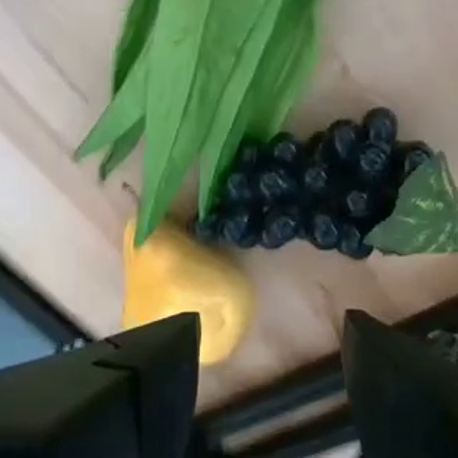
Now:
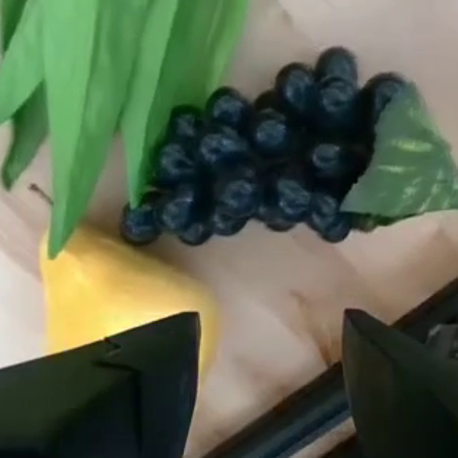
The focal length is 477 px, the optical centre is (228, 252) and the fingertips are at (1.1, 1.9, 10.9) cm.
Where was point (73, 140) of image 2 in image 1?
[165, 169]
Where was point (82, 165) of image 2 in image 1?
[169, 186]
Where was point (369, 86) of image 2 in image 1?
[401, 151]
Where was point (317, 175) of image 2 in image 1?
[348, 215]
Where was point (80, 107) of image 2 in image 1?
[171, 142]
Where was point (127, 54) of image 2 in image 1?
[211, 104]
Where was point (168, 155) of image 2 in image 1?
[233, 181]
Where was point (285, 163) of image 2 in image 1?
[327, 197]
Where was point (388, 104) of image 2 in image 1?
[414, 170]
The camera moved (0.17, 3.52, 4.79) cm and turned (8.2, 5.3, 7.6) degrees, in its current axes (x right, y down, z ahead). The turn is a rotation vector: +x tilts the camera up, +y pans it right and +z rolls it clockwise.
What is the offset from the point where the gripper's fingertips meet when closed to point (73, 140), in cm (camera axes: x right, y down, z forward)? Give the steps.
Match in image 1: (165, 169)
Lens distortion: small
With the camera's turn undone = (165, 169) rotated by (-8.2, -5.3, -7.6) degrees = (115, 249)
Disparity in y = 249 − 140 = 109 px
Pixels from centre = 249 − 252 = -3 px
Depth = (focal length × move down − pixels from centre × move ahead) ÷ disparity = (477 × 3.52 − (-3) × 4.79) ÷ 109 = (1679.04 − (-14.37)) ÷ 109 = 1693.41 ÷ 109 = 15.5 cm
Right of the camera = (x − centre x) × depth ÷ focal length = (73 − 228) × 15.5 ÷ 477 = -5.0 cm
Down from the camera = (y − centre y) × depth ÷ focal length = (140 − 252) × 15.5 ÷ 477 = -3.6 cm
From the fingertips = (right, down, depth) − fingertips = (-5.0, -3.6, 15.5) − (1.1, 1.9, 10.9) = (-6.1, -5.5, 4.6) cm
Between the fingers? no
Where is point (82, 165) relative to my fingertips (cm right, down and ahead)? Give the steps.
Match in image 1: (169, 186)
Lens distortion: small
With the camera's turn undone = (169, 186) rotated by (-8.2, -5.3, -7.6) degrees = (120, 265)
Disparity in y = 265 − 165 = 100 px
Pixels from centre = 265 − 252 = 13 px
Depth = (focal length × move down − pixels from centre × move ahead) ÷ disparity = (477 × 3.52 − 13 × 4.79) ÷ 100 = (1679.04 − 62.27) ÷ 100 = 1616.77 ÷ 100 = 16.2 cm
Right of the camera = (x − centre x) × depth ÷ focal length = (82 − 228) × 16.2 ÷ 477 = -5.0 cm
Down from the camera = (y − centre y) × depth ÷ focal length = (165 − 252) × 16.2 ÷ 477 = -3.0 cm
From the fingertips = (right, down, depth) − fingertips = (-5.0, -3.0, 16.2) − (1.1, 1.9, 10.9) = (-6.1, -4.9, 5.3) cm
Between the fingers? no
